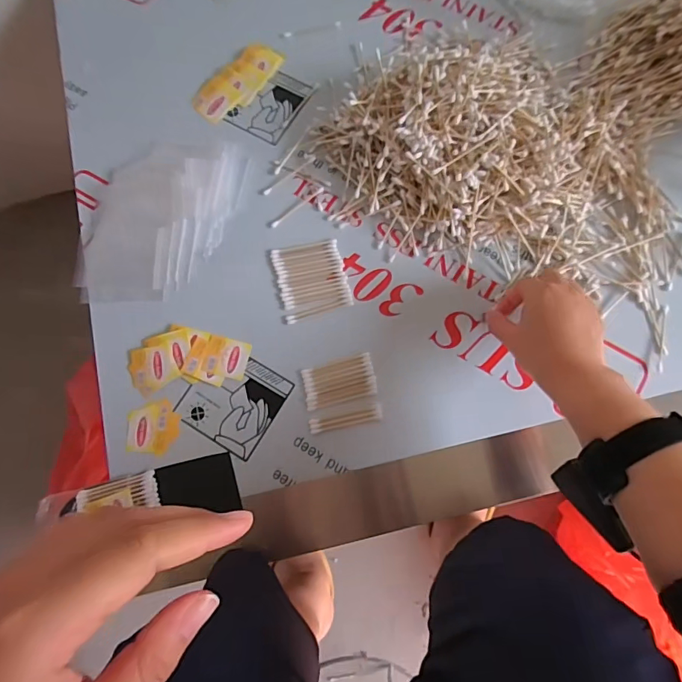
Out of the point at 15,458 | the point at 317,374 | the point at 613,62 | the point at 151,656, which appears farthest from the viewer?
the point at 15,458

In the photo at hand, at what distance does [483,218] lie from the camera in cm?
47.1

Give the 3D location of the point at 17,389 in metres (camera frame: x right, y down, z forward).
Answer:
(-0.723, 0.108, 1.013)

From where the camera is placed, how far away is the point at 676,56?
513 millimetres

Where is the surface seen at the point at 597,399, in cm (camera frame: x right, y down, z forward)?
(18.5, 4.2, 32.7)

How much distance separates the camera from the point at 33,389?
1.030 meters

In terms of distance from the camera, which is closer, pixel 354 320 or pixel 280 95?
pixel 354 320

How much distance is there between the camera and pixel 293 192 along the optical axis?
0.517 m

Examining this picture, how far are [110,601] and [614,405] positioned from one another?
321 millimetres

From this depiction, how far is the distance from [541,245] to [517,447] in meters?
0.233

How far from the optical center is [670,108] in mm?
506

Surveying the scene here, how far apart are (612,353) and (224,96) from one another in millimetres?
528

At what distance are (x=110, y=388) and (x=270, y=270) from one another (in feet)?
0.669

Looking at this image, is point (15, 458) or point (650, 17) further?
point (15, 458)

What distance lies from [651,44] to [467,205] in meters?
0.322

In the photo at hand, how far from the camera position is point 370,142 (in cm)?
49.5

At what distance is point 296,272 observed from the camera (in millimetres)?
488

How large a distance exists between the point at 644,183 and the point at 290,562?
586mm

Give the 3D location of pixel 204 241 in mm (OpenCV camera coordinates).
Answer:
(-150, -110, 500)

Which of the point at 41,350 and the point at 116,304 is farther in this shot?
the point at 41,350

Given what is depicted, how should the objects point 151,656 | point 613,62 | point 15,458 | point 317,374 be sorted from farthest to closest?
point 15,458 > point 613,62 > point 317,374 > point 151,656

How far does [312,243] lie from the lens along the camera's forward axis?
49.9 cm

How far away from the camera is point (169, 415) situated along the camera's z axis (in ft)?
1.504
